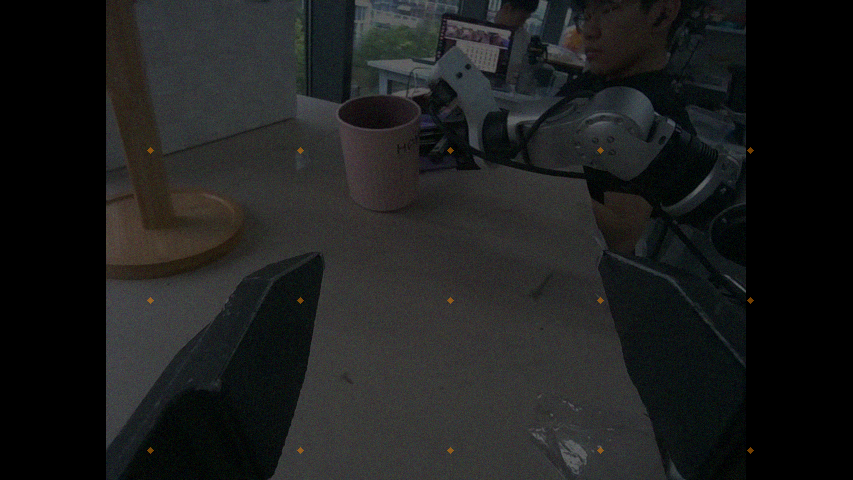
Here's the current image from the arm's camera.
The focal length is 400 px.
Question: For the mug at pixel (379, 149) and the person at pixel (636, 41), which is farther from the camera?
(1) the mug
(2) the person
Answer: 2

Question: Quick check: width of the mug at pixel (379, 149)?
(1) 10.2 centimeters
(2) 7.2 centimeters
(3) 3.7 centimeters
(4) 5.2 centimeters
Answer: 2

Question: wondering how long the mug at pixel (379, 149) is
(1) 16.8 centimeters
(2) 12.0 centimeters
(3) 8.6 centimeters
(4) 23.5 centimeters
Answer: 2

